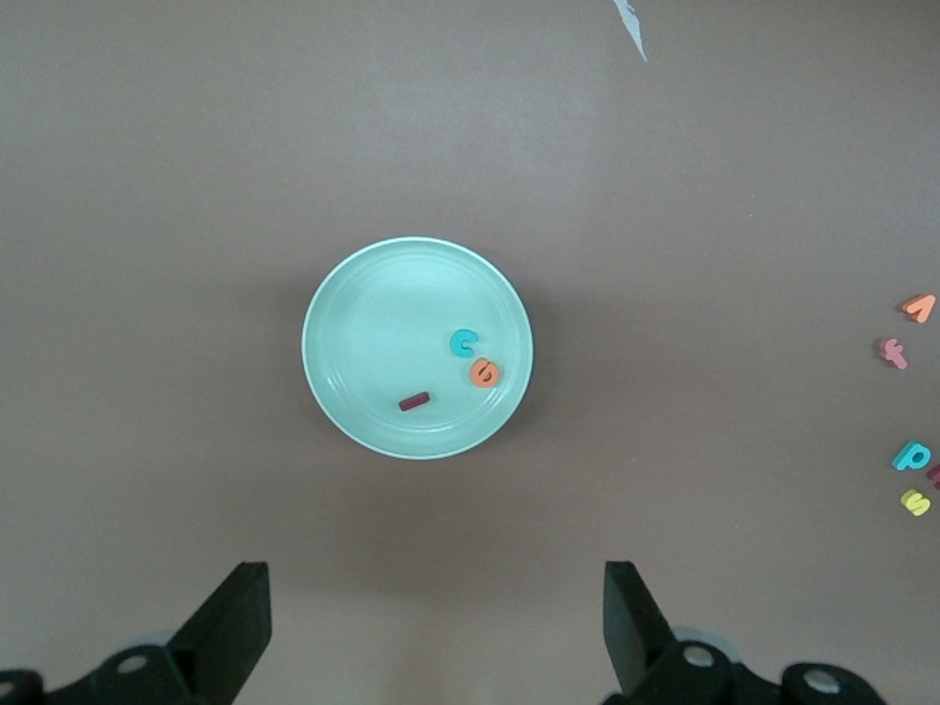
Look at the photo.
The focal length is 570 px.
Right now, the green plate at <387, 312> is 14.1 in from the gripper tips.
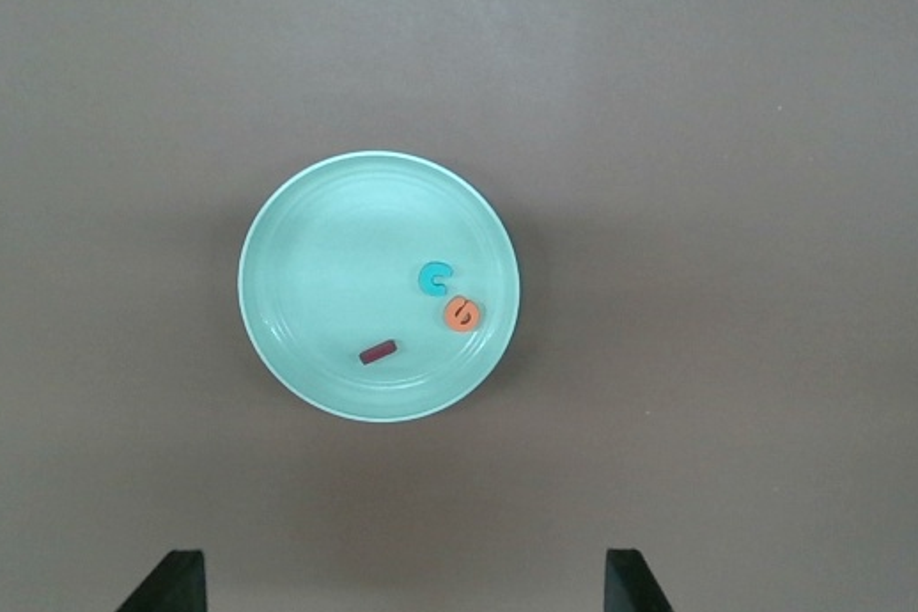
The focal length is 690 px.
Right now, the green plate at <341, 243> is 14.0 in from the gripper tips.
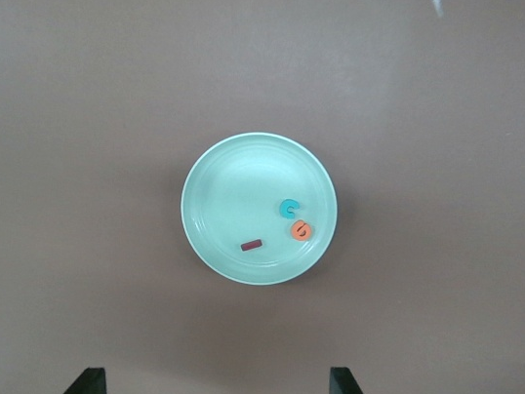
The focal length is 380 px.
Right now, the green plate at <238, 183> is 13.8 in from the gripper tips.
